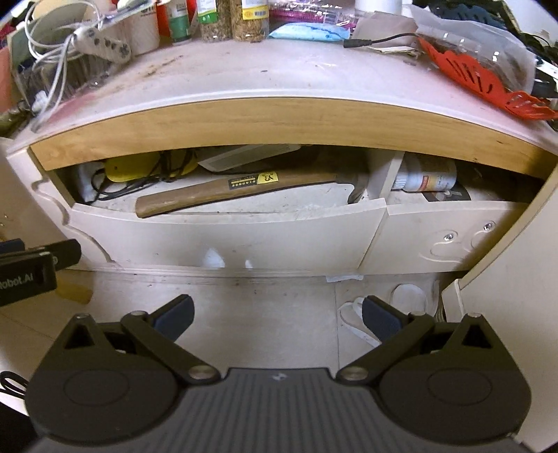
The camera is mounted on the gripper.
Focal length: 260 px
<question>From the camera's point of view, is the point at (152, 189) more than 160 mm away?</question>
<answer>yes</answer>
<question>The point at (454, 85) — depth? Report lengths in mm.</question>
<answer>About 233 mm from the camera.</answer>
<question>depth from camera for the wooden-handled hammer at (223, 193)
Report lengths in mm.</question>
<answer>Maybe 336 mm.</answer>
